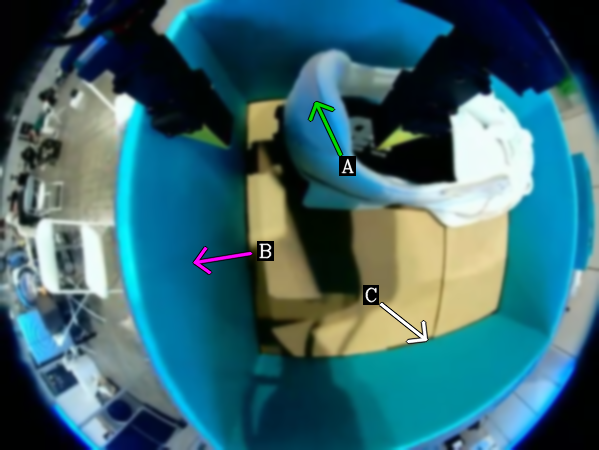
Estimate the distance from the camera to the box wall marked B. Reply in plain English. It's about 4 inches away.
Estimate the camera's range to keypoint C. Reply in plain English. Depth: 7 inches.
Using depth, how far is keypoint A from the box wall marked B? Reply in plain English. About 4 inches.
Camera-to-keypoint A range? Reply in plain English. It's roughly 3 inches from the lens.
